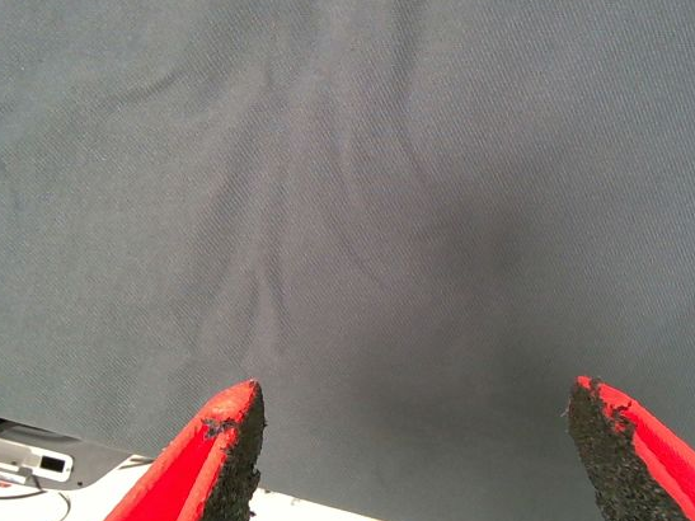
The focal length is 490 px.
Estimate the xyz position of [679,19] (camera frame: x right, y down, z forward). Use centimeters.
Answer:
(10.3, -7.5, 14.8)

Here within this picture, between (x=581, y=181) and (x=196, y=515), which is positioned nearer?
(x=196, y=515)

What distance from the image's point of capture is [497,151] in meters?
0.160

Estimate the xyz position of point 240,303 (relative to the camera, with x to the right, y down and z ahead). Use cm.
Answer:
(-3.7, 1.5, 17.4)

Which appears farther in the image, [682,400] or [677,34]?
[682,400]

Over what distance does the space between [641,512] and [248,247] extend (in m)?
0.132

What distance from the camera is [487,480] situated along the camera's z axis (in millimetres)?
198

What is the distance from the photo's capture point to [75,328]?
6.90 inches

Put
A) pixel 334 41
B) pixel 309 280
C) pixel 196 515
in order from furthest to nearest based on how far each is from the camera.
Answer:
pixel 309 280 > pixel 334 41 > pixel 196 515

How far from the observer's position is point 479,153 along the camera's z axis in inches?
6.28

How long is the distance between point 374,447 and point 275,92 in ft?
0.447

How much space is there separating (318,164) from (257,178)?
0.066ft

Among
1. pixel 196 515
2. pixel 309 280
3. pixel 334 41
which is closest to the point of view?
pixel 196 515

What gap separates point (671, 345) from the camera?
0.181 m

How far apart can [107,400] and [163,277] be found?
0.181 ft

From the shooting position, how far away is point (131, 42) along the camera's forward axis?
0.488 ft

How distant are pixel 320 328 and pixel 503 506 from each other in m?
0.115

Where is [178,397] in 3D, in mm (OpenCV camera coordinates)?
(-63, 51, 184)

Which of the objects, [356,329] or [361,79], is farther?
[356,329]

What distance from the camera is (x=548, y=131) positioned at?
15.8cm

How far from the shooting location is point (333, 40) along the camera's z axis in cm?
14.9

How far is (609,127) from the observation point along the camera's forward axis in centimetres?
15.8

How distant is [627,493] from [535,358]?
0.110 meters
